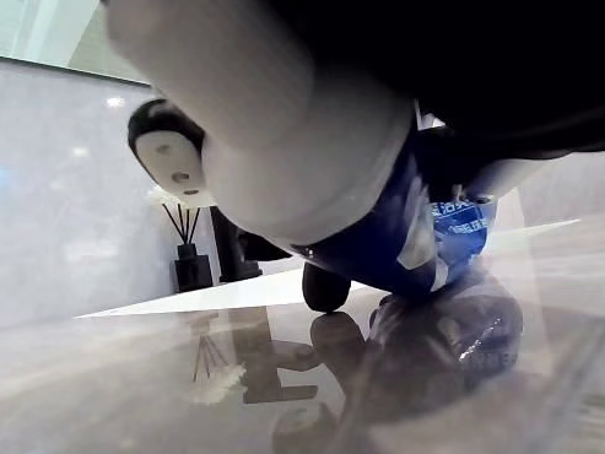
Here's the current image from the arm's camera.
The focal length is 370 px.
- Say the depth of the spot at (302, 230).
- 7.6 cm
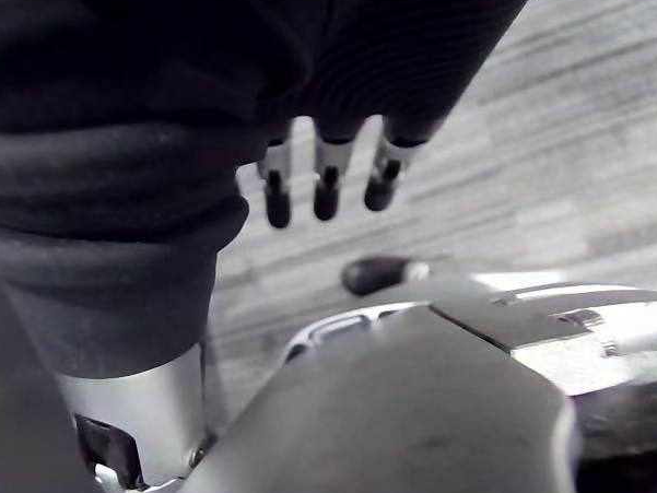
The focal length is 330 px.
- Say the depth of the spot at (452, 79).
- 8.8 cm
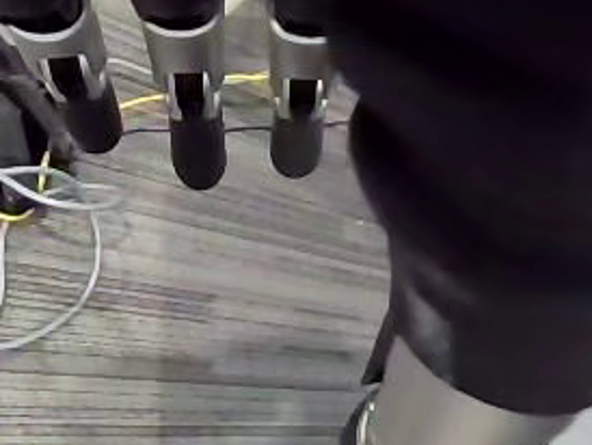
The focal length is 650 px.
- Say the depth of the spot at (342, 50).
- 11.0 cm
